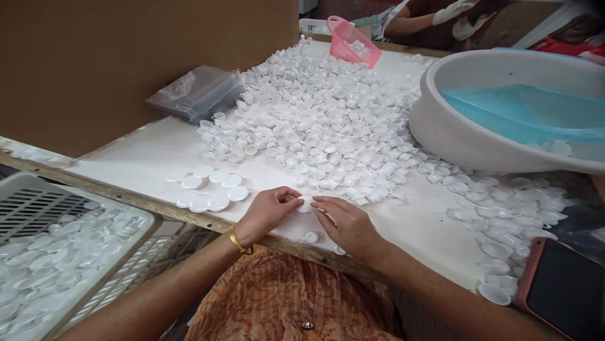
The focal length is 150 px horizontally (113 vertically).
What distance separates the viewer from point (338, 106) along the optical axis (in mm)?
429

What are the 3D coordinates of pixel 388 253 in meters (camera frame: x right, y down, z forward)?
(0.119, 0.151, 0.202)

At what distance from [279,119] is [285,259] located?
0.434m

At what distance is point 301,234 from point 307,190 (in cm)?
11.2

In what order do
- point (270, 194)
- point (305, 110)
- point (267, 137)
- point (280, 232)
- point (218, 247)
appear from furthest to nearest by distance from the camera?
point (305, 110) > point (267, 137) > point (280, 232) > point (270, 194) > point (218, 247)

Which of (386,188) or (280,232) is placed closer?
(280,232)

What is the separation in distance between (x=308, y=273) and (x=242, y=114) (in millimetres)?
524

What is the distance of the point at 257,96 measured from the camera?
477 millimetres

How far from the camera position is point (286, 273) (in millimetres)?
278

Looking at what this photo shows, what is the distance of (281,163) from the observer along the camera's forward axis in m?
0.351

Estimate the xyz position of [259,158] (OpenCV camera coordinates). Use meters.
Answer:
(-0.101, -0.034, 0.364)

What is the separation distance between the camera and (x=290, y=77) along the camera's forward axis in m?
0.506

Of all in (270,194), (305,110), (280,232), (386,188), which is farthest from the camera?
(305,110)

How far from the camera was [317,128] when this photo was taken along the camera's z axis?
38.9 cm

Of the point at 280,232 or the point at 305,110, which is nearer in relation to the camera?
the point at 280,232

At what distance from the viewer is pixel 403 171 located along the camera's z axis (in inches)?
13.11

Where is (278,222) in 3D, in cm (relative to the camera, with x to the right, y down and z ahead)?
(-3.2, 10.2, 21.5)

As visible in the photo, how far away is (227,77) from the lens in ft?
1.252

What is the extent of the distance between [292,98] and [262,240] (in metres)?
0.507

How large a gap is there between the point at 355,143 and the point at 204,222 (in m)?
0.385

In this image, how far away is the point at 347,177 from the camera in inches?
12.79

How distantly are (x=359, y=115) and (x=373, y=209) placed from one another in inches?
12.63

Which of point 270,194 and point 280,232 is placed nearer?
point 270,194
